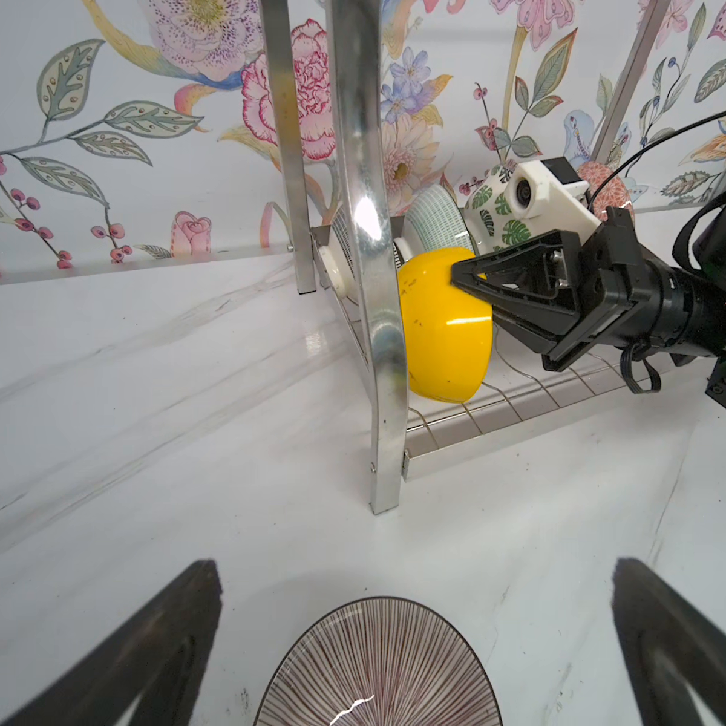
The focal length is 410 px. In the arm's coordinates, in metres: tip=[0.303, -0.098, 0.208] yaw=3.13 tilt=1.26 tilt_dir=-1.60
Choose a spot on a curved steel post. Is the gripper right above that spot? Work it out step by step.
Curved steel post: pixel (356, 43)
Going straight down, the gripper lands at: (389, 709)
Error right in the picture ≈ -0.027 m
Error up in the picture ≈ 0.162 m
Picture right, in the arm's axes = (cos(yaw), sin(yaw)) = (cos(3.13), sin(3.13)) = (-1.000, 0.012)
Picture up, in the arm's axes = (-sin(yaw), cos(yaw)) = (-0.012, -1.000)
Move = error right × picture right + error up × picture up = -0.027 × (-1.000, 0.012) + 0.162 × (-0.012, -1.000) = (0.025, -0.162) m
New position = tip + move = (0.303, -0.098) + (0.025, -0.162) = (0.328, -0.260) m
Distance to move = √(0.025² + (-0.162)²) = 0.164 m
Lined up (within 0.02 m)? 0.164 ≥ 0.02, so no
